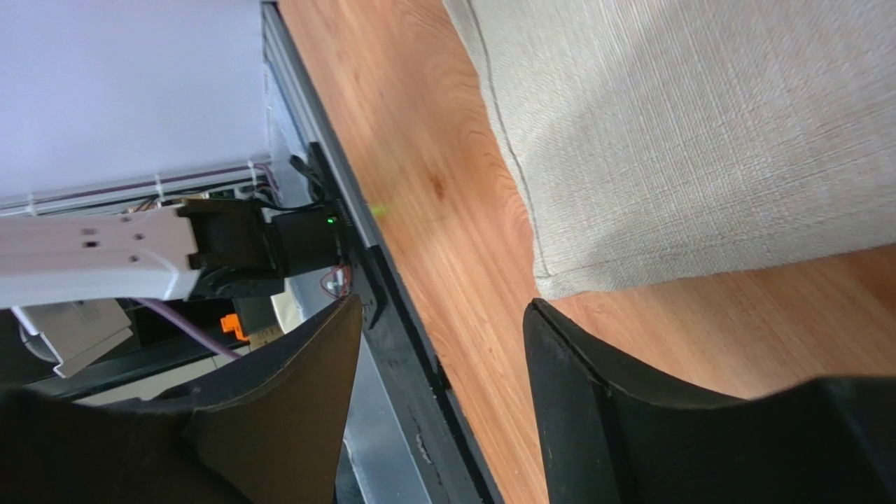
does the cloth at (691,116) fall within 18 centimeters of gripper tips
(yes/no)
yes

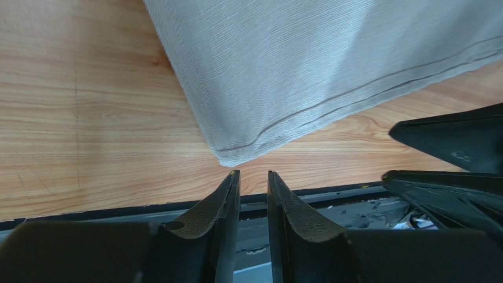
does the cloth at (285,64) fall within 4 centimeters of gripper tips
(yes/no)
no

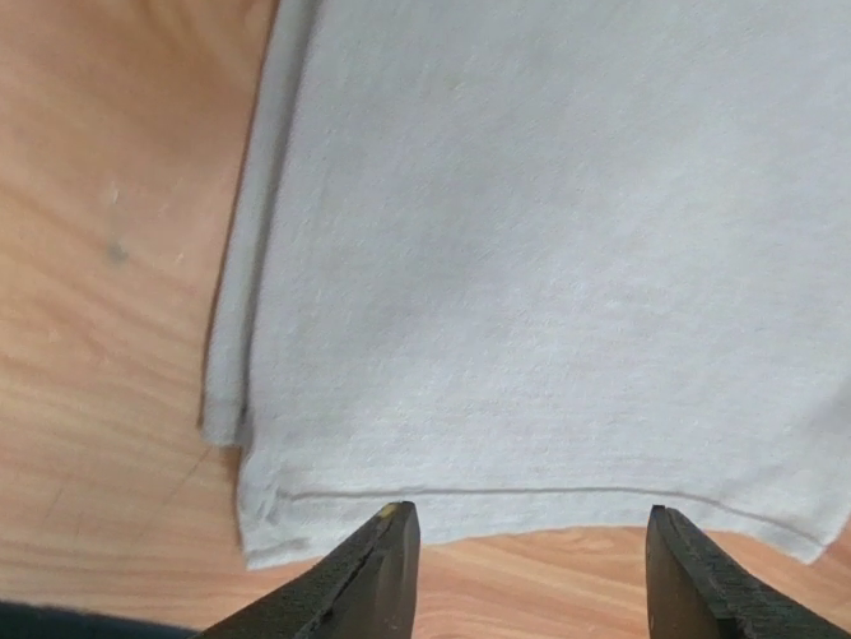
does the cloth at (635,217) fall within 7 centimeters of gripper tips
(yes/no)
no

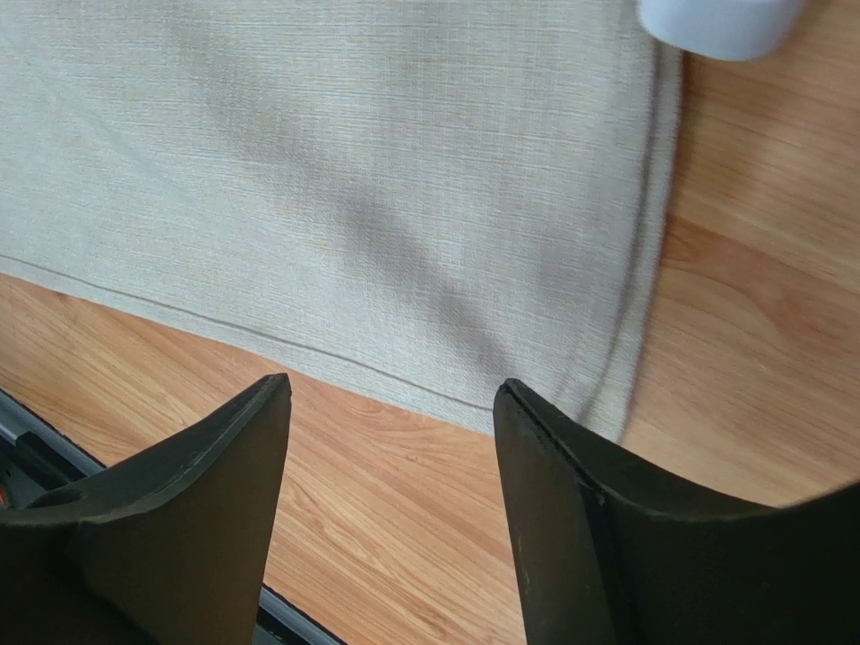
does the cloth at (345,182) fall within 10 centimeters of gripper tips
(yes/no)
yes

